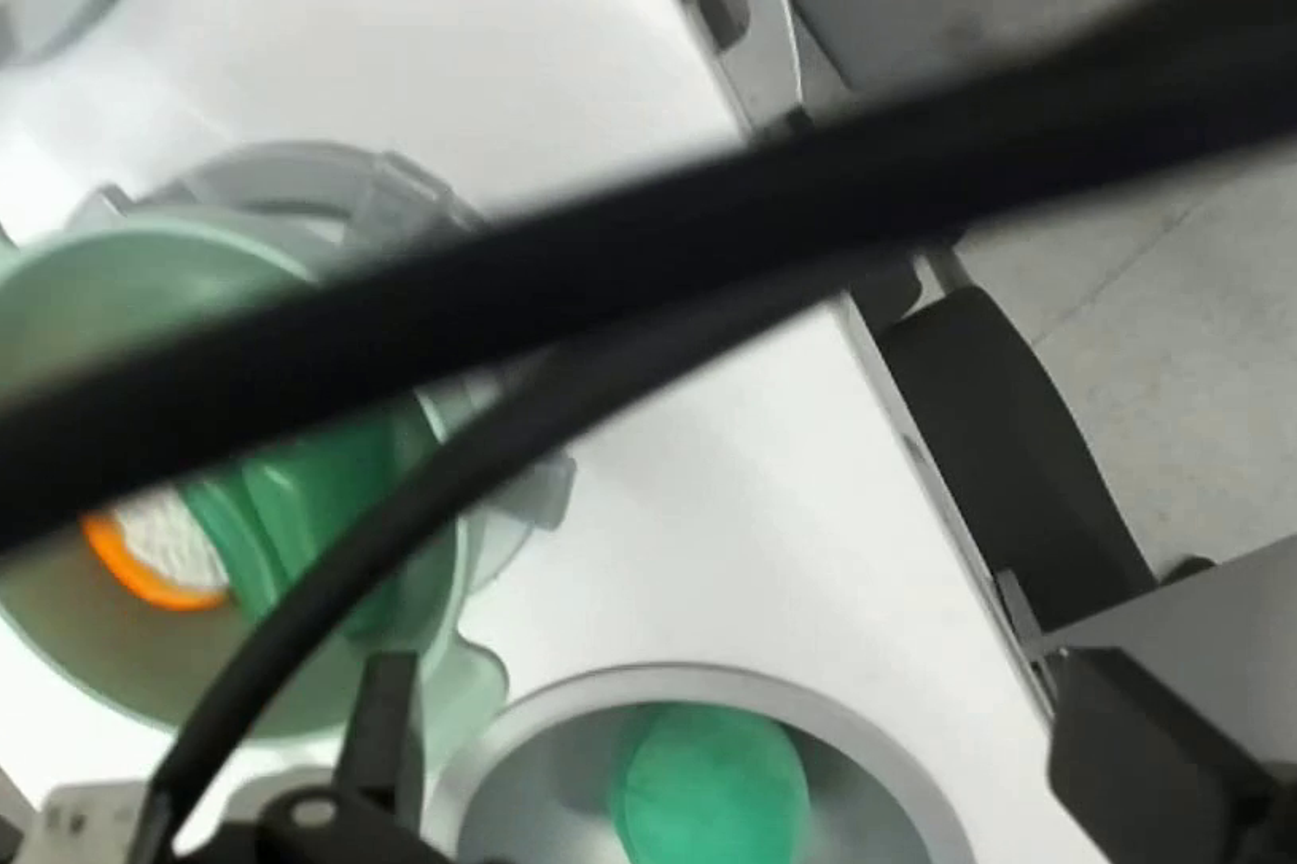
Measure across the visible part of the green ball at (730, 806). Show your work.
True size ~ 5.8 cm
Edge pixels: (614, 783), (808, 822)
Size in the image = sqrt((808 - 614)**2 + (822 - 783)**2) = 198 px
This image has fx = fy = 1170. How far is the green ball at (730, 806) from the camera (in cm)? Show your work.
Distance = focal length * true size / size in the image = 1170 * 5.8 / 198 = 34.3 cm
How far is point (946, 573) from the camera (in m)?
0.291
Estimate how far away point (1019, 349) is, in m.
0.708
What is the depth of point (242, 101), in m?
0.281
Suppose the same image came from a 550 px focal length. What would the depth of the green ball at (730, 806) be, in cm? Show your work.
Distance = focal length * true size / size in the image = 550 * 5.8 / 198 = 16.1 cm
